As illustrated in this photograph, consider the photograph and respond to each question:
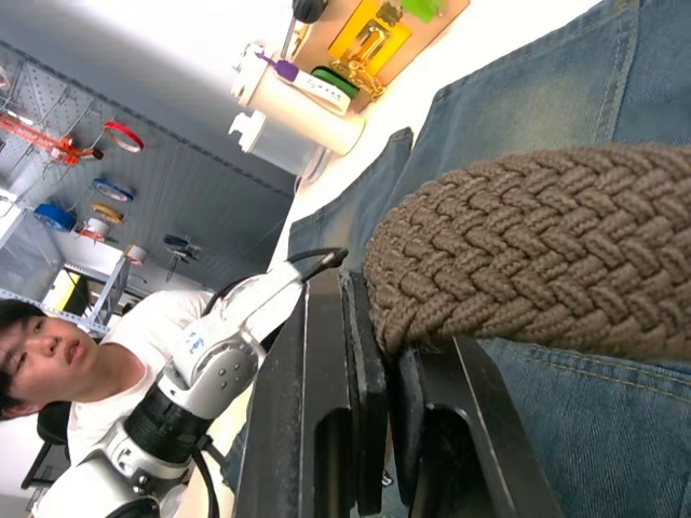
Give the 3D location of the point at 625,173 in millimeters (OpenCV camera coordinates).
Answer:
(42, -12, 60)

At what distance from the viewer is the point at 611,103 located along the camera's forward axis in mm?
242

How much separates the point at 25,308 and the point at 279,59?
612 millimetres

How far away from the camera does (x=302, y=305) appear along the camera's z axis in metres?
0.072

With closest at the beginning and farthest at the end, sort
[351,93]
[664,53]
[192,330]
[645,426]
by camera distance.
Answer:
[645,426]
[664,53]
[192,330]
[351,93]

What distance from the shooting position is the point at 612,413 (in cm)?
15.9

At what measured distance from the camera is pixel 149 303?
0.913 m

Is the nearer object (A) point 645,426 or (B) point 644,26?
(A) point 645,426

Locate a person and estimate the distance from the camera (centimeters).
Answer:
[43,345], 72.8 centimeters

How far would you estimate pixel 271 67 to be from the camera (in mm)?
582

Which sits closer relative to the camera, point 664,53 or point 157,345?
point 664,53

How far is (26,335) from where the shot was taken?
72.2 cm

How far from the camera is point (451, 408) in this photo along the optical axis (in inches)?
2.22

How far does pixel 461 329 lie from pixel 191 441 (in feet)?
0.939

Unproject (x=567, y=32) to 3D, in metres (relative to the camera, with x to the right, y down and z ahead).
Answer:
(0.168, -0.164, 0.305)

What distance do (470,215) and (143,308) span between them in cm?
96.0

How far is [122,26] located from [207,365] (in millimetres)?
828

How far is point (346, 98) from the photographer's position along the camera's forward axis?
0.611 metres
